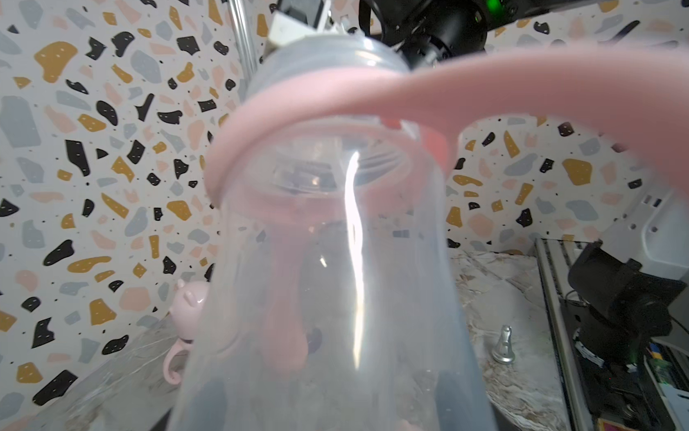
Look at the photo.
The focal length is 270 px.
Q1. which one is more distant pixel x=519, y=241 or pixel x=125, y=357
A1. pixel x=519, y=241

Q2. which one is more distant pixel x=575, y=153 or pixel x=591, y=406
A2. pixel x=575, y=153

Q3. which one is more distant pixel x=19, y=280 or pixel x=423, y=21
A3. pixel x=19, y=280

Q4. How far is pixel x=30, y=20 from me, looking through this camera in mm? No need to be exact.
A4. around 396 mm

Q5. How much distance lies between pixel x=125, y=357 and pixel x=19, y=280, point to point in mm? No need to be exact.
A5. around 202 mm

